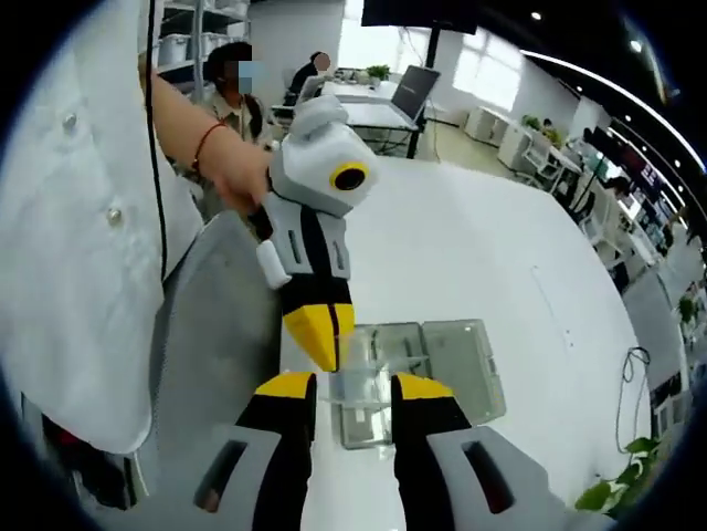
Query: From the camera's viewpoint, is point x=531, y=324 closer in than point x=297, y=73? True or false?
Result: true
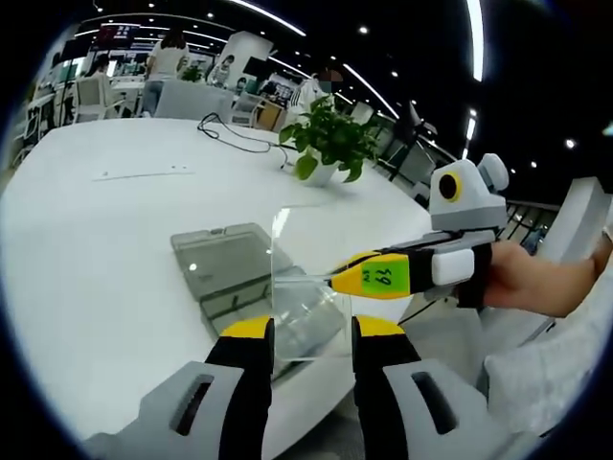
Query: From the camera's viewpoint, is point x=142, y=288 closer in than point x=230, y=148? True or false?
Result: true
